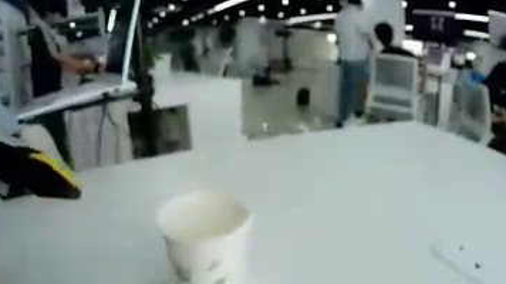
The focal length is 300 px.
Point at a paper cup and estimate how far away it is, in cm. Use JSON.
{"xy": [203, 225], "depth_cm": 22.4}
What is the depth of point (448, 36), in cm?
211.6
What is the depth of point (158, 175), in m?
0.510
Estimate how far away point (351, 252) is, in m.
0.292
